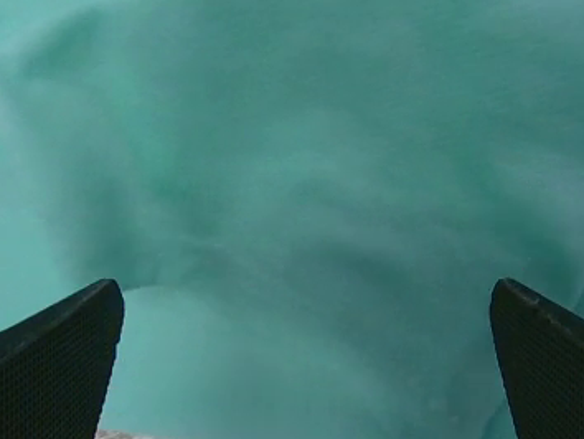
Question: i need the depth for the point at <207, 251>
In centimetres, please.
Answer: 19.0 cm.

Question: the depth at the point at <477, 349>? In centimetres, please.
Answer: 16.7 cm.

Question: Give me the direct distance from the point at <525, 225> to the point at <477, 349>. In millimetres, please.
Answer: 36 mm.

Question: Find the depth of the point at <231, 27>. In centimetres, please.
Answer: 16.2 cm.

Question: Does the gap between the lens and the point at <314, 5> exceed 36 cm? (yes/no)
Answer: No.

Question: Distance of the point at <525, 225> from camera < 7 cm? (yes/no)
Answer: No.

